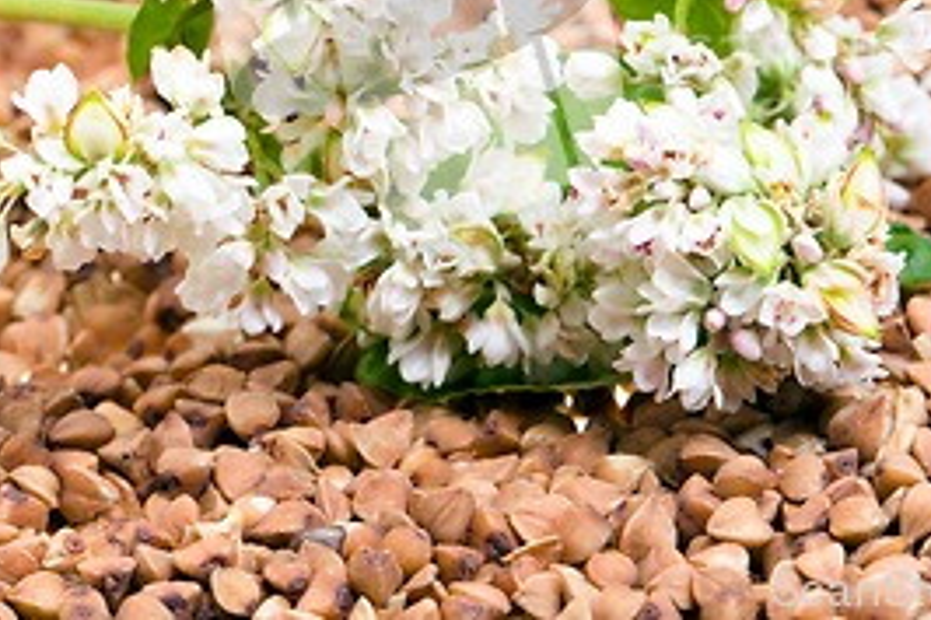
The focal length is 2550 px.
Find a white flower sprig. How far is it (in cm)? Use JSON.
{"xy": [484, 134], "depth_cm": 17.0}
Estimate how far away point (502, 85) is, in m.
0.171
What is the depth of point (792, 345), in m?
0.171
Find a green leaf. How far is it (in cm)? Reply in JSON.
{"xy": [477, 380], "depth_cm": 18.5}
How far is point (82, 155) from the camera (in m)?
0.164
